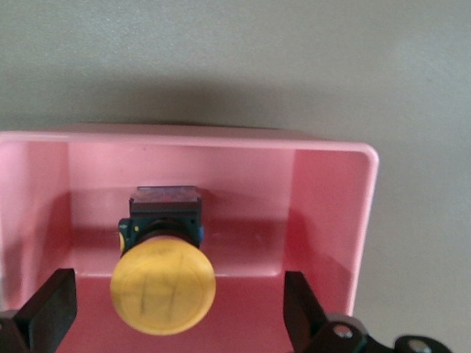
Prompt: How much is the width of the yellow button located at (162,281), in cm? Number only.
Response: 3.6

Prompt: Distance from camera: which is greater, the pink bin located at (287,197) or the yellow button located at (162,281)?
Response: pink bin

